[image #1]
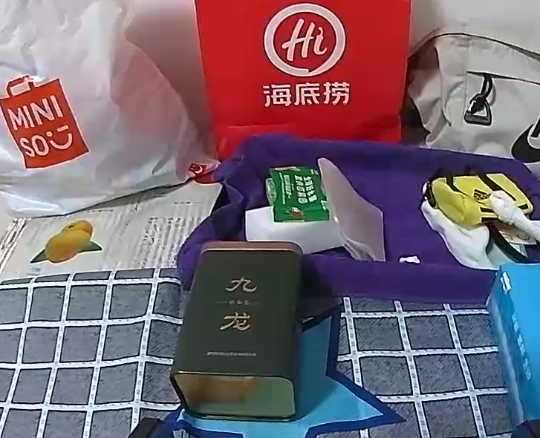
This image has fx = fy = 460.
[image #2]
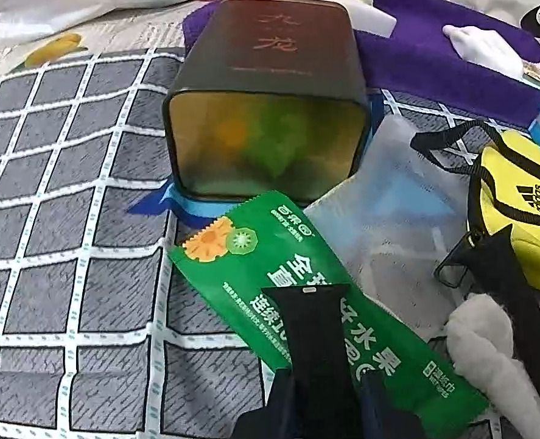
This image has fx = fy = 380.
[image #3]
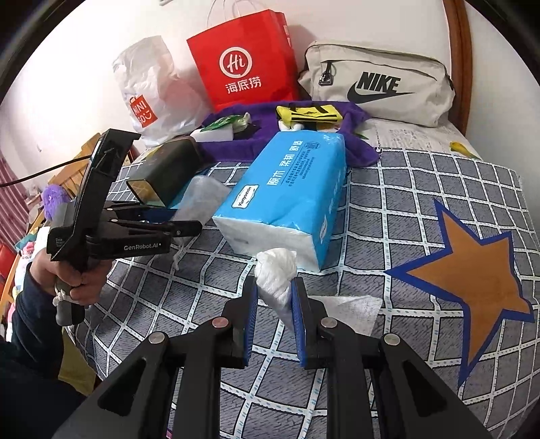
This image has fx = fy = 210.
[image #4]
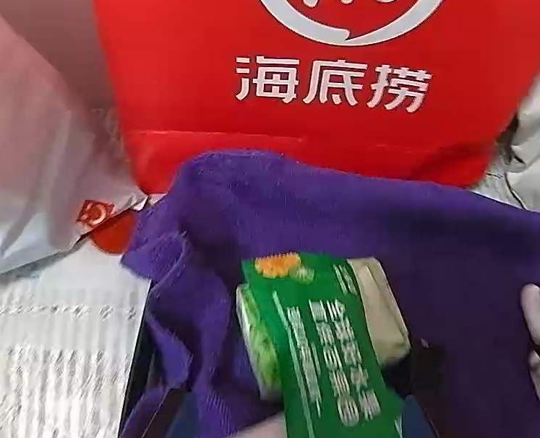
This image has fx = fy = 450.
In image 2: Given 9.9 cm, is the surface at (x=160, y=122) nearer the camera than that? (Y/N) N
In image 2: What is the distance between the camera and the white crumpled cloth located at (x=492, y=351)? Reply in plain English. The z-distance from the camera to the white crumpled cloth located at (x=492, y=351) is 11.2 cm.
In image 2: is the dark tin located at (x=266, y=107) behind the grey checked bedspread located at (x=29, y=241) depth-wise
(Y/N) N
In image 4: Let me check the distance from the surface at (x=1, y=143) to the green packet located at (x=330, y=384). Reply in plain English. The 3D distance between the surface at (x=1, y=143) and the green packet located at (x=330, y=384) comes to 18.6 cm.
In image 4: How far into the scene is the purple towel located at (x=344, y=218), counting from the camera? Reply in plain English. The range from the camera to the purple towel located at (x=344, y=218) is 25.3 cm.
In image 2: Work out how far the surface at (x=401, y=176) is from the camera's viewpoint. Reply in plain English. The surface at (x=401, y=176) lies at roughly 18.4 cm from the camera.
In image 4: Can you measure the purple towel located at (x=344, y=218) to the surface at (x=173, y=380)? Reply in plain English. Taking depth into account, the purple towel located at (x=344, y=218) and the surface at (x=173, y=380) are 13.3 cm apart.
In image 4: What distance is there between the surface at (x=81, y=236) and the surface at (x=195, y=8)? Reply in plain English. A string stretched from the surface at (x=81, y=236) to the surface at (x=195, y=8) would measure 15.1 cm.
